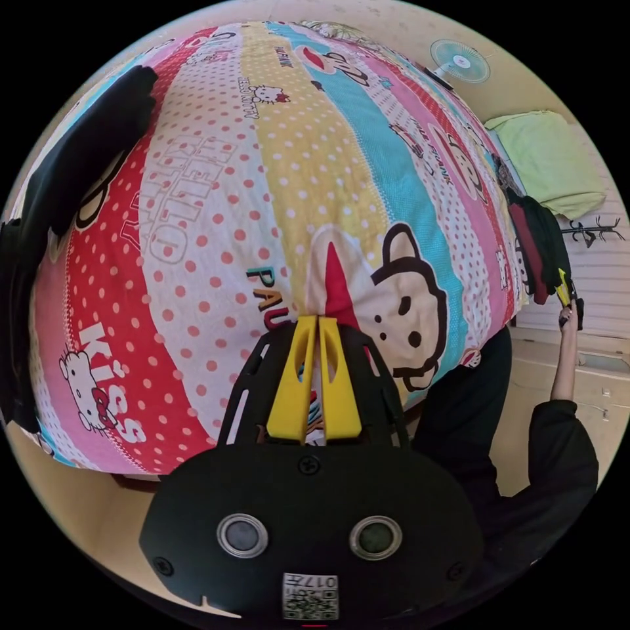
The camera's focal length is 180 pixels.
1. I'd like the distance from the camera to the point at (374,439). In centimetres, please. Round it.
6 centimetres
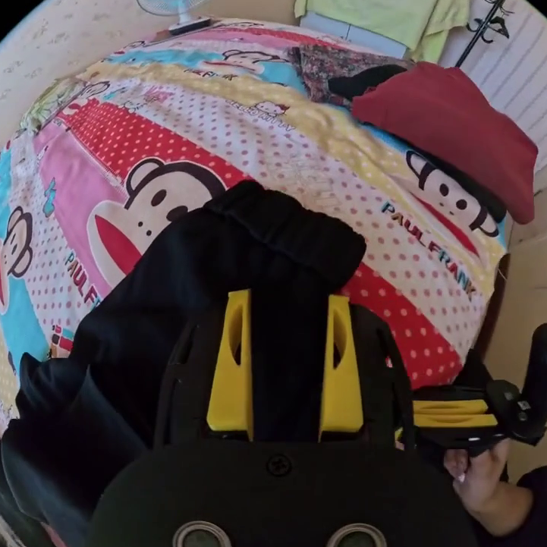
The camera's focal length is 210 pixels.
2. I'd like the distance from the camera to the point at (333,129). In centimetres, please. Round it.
23 centimetres
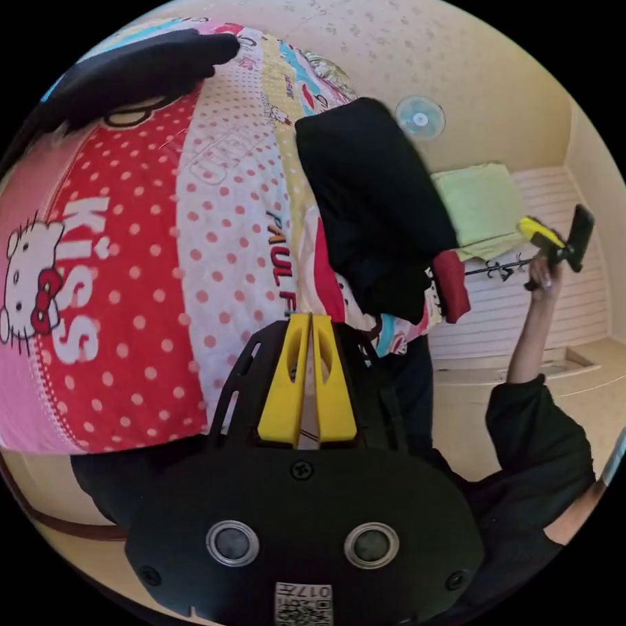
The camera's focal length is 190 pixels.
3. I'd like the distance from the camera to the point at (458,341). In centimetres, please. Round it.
188 centimetres
